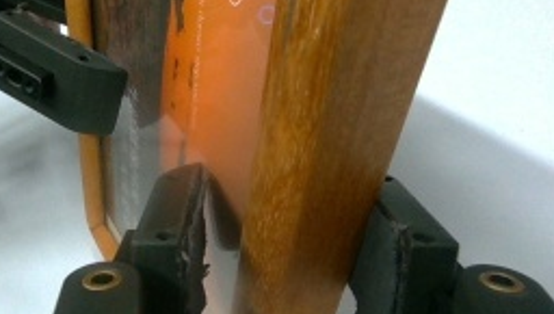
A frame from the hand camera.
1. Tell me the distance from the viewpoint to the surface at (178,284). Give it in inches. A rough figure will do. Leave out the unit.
3
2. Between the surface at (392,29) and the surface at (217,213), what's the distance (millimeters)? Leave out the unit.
51
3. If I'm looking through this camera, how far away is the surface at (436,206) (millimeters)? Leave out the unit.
183
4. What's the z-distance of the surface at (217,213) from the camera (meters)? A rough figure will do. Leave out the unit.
0.10
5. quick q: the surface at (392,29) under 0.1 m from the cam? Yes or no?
Yes.
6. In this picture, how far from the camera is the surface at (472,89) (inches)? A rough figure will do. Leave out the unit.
9
